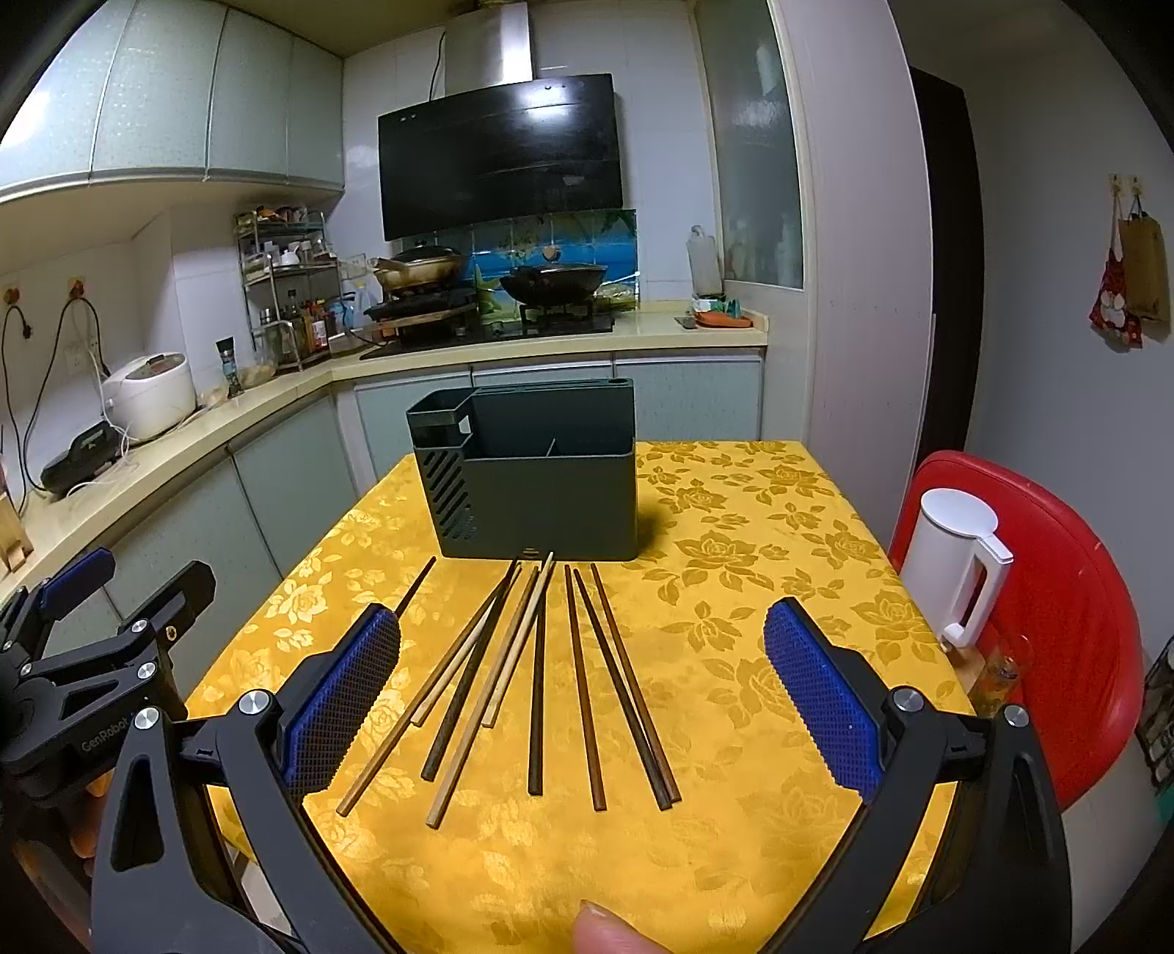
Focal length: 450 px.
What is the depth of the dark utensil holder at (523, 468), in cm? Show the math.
Real size ≈ 16.8 cm
Edges: (519, 385), (524, 555)
Size in pixels = √((524 − 519)² + (555 − 385)²) = 170 px
Depth = focal length × real size / size in pixels = 450 × 16.8 / 170 = 44.5 cm
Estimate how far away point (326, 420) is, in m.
1.138
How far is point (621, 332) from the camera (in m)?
1.109
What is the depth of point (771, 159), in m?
0.776
